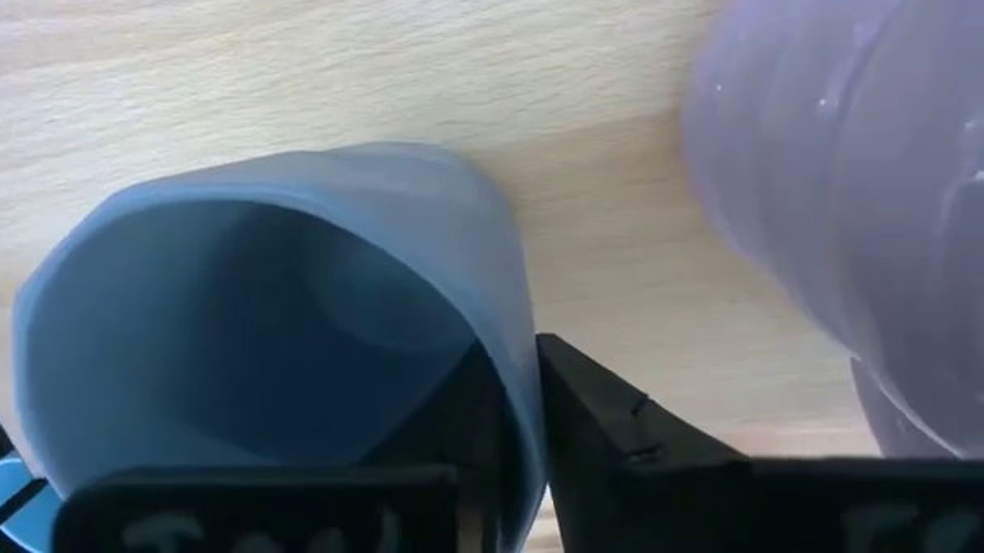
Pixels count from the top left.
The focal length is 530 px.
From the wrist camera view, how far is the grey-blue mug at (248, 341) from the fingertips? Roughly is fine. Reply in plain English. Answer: I'd put it at 0.07 meters.
